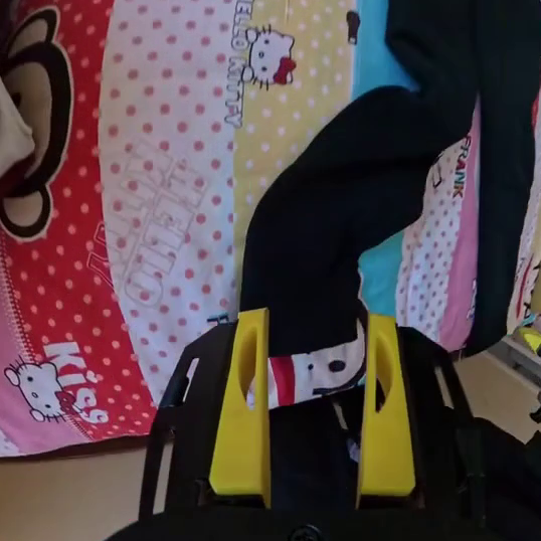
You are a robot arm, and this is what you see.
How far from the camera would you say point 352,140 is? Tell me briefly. The range from the camera to point 352,140 is 253 millimeters.
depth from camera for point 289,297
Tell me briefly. Point 289,297 appears at a camera distance of 277 millimeters.
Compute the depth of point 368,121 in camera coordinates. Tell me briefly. The distance from the camera to point 368,121 is 252 millimeters.
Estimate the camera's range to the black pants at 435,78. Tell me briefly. The black pants at 435,78 is at a depth of 256 millimeters.
